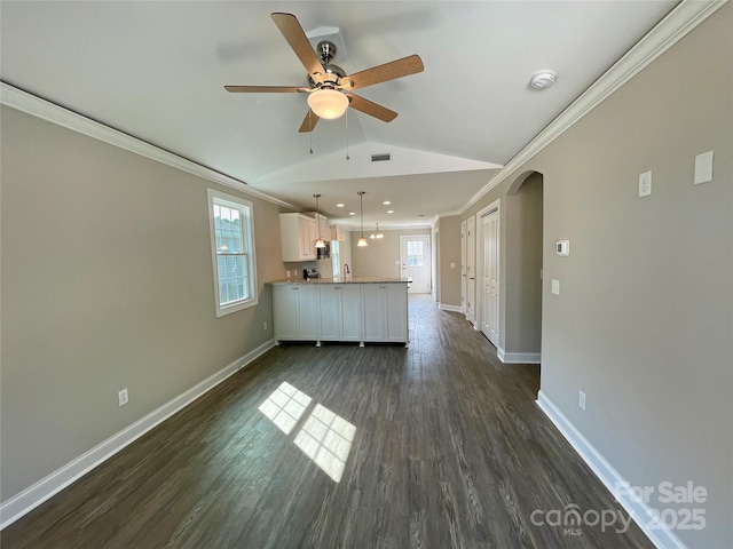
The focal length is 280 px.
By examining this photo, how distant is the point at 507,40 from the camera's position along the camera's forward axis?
1569mm

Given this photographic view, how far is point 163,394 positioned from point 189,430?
0.48 m

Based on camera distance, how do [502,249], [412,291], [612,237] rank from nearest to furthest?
[612,237] < [502,249] < [412,291]

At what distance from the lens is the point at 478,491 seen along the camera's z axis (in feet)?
5.63

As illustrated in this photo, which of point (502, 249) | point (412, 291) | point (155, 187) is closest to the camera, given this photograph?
point (155, 187)

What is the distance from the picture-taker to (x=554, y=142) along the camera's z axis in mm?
2332

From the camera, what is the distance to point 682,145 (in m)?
1.25

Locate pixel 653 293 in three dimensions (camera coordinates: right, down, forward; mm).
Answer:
(1485, 98, 1424)

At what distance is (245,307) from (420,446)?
2910 mm

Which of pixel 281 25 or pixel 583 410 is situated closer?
pixel 281 25

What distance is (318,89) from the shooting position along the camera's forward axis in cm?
148

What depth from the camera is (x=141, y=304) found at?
241 centimetres

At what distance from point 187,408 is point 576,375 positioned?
3.51 meters

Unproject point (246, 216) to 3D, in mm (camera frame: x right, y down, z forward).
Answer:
(-1749, -845, 4020)

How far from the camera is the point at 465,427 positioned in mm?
2342

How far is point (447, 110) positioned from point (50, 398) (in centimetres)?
361

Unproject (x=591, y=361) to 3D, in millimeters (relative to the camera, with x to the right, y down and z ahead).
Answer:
(1586, 617, 1938)

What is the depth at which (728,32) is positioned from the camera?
3.49 feet

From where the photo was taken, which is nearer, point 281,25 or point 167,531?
point 281,25

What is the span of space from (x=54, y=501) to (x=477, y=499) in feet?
8.62

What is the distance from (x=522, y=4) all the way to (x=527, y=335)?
3362mm

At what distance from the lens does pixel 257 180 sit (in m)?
3.73

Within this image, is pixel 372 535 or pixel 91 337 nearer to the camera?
pixel 372 535
